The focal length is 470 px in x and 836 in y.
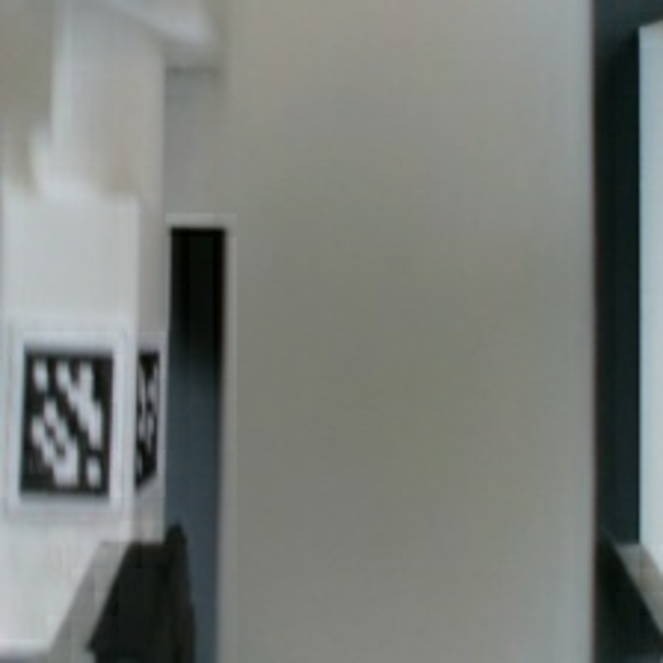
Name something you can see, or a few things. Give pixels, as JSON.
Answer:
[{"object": "black-and-white tag", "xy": [72, 415]}]

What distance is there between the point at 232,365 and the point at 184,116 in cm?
5.7

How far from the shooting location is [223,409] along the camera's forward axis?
0.125 meters

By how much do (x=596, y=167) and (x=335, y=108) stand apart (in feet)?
0.312

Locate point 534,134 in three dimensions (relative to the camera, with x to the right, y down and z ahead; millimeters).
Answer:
(39, -21, 92)

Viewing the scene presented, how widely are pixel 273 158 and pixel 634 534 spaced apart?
0.152 m

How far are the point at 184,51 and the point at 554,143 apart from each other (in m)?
0.103

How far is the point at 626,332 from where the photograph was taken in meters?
0.154

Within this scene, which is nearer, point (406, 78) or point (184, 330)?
point (406, 78)

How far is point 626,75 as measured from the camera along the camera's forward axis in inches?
5.51

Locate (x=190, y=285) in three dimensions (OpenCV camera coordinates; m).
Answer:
(-0.047, -0.007, 0.152)

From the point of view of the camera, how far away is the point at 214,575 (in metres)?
0.133

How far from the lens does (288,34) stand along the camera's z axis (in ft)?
0.456

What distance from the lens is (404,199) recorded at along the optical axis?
0.093 m

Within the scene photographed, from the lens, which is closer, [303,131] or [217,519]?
[303,131]

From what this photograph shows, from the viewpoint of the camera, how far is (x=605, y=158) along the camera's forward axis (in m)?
0.144

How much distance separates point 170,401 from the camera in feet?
0.523

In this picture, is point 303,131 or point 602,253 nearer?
point 303,131
